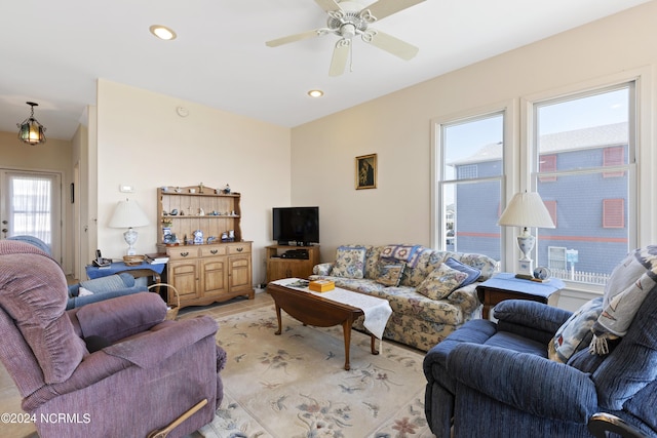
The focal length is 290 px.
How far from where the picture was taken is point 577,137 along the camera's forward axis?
2.62m

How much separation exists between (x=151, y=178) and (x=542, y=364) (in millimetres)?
4327

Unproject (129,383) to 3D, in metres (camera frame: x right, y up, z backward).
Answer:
(-0.91, -0.76, -1.35)

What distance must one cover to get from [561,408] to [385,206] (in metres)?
3.05

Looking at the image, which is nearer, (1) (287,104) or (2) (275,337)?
(2) (275,337)

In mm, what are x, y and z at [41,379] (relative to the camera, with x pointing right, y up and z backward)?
(-1128, -629, -1151)

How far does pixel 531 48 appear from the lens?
9.08 ft

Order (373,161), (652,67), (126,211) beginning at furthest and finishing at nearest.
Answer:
(373,161), (126,211), (652,67)

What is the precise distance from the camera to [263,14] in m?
2.33

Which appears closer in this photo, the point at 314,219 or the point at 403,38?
the point at 403,38

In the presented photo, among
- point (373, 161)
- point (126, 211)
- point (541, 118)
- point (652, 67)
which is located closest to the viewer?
point (652, 67)

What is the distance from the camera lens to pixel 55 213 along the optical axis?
5.89 metres

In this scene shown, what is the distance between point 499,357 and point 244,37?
300 cm

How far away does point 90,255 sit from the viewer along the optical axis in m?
4.13

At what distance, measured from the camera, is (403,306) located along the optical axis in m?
2.78

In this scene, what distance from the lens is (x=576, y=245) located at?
2.64 metres

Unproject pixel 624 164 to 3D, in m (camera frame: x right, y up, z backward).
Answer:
(2.42, 0.44, -2.39)

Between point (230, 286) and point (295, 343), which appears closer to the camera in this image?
point (295, 343)

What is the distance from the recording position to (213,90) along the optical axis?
3.77 metres

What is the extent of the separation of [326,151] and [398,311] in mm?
2871

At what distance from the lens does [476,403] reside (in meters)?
1.29

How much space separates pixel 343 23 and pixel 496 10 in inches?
48.3

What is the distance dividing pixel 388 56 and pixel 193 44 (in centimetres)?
187
